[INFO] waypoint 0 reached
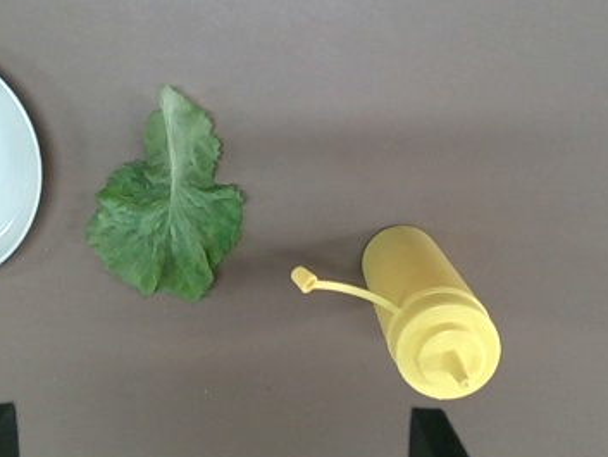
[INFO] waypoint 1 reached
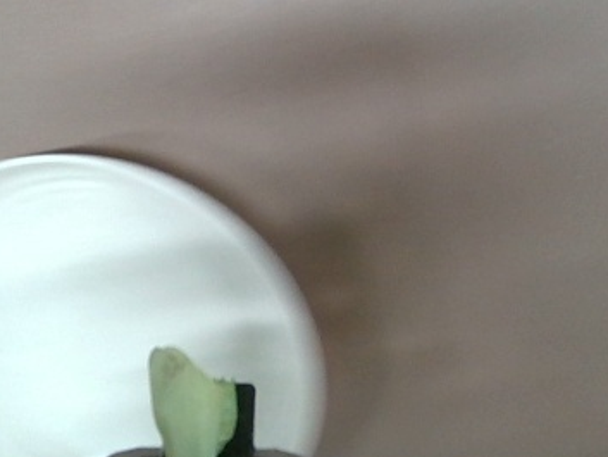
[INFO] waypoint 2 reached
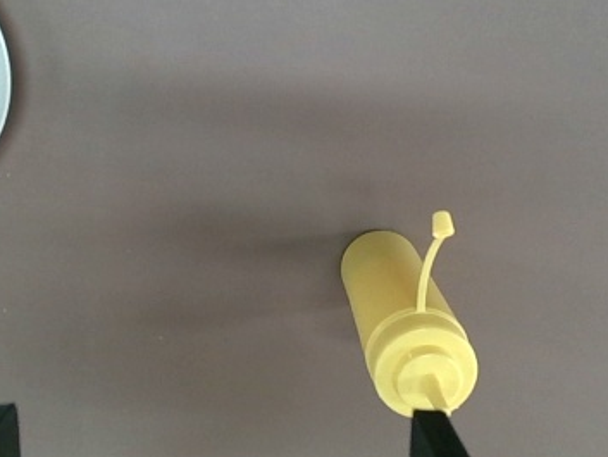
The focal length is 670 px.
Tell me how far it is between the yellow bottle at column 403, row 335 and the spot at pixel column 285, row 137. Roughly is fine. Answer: 19 cm.
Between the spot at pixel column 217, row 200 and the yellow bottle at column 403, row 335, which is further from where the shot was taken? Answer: The spot at pixel column 217, row 200.
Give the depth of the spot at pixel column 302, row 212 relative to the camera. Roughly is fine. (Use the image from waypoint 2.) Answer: 54 cm.
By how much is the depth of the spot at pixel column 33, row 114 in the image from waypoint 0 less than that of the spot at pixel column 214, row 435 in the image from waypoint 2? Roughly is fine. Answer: 9 cm.
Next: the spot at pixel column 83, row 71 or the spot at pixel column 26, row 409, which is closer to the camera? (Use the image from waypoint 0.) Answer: The spot at pixel column 83, row 71.
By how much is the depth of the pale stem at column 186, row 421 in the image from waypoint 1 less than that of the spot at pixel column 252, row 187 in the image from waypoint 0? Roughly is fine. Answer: 40 cm.
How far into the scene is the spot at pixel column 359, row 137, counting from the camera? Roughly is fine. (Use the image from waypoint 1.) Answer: 27 cm.
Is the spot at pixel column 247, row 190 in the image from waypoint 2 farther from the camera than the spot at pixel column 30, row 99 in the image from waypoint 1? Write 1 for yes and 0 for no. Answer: 1
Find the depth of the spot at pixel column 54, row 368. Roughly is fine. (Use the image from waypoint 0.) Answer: 57 cm.
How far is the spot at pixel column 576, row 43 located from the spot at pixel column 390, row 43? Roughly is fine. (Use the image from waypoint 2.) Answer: 14 cm.
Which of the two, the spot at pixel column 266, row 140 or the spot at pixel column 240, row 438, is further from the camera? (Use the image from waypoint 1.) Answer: The spot at pixel column 266, row 140.
